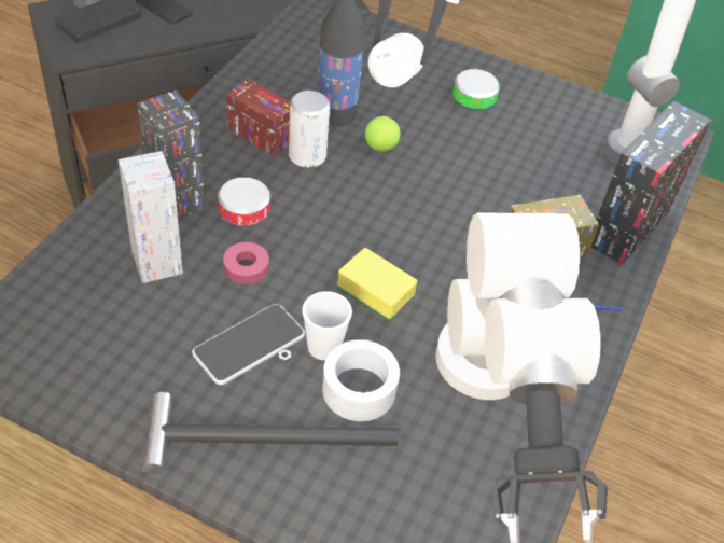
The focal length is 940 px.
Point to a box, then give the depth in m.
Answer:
(151, 216), 1.347 m

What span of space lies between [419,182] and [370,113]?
200 mm

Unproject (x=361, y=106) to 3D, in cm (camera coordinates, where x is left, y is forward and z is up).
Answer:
(0.1, 177.1, 31.0)

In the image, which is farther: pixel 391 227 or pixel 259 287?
pixel 391 227

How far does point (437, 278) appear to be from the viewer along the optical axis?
1.50m

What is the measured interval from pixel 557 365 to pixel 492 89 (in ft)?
2.63

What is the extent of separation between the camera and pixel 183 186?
1492 mm

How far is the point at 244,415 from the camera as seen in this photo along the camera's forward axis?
130.0 cm

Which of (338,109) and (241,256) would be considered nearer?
(241,256)

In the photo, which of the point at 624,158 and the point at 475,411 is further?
the point at 624,158

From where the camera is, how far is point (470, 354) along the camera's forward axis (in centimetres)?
129.8

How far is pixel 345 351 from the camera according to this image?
1.33 m

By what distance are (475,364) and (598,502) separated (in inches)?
13.01

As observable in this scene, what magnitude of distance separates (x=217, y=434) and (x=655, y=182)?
739 mm

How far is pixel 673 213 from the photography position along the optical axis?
164.2 cm

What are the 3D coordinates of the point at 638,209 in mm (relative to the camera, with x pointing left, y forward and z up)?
(-427, 1463, 96)

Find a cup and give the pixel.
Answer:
[325, 316]

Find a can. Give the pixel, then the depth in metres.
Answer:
(308, 128), 1.575 metres

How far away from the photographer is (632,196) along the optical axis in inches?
57.29

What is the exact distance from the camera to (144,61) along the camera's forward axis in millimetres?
2356
